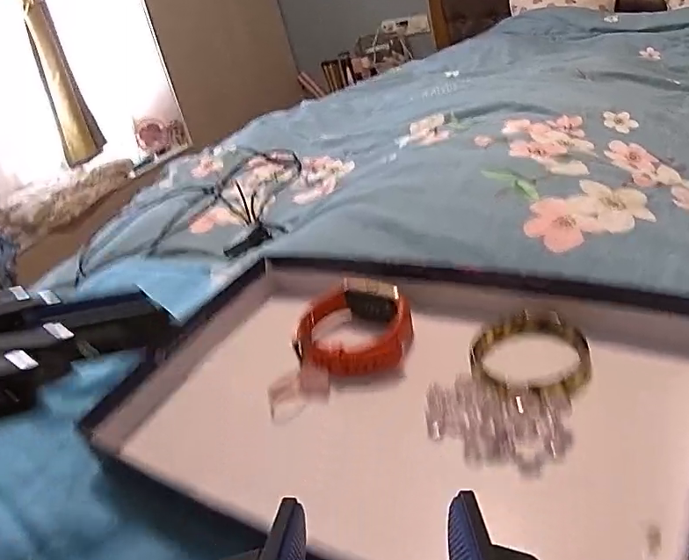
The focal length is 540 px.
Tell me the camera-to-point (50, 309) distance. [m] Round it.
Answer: 0.2 meters
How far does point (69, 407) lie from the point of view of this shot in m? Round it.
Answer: 0.3 meters
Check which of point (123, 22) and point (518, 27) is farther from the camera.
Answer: point (123, 22)
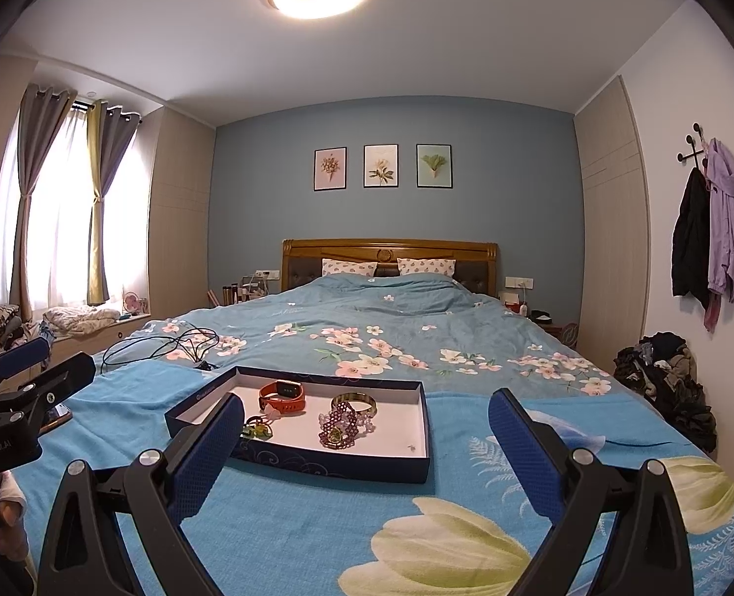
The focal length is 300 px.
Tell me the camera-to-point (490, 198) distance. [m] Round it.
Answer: 2.3 meters
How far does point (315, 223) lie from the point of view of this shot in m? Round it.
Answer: 2.6 meters
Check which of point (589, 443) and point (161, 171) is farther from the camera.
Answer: point (161, 171)
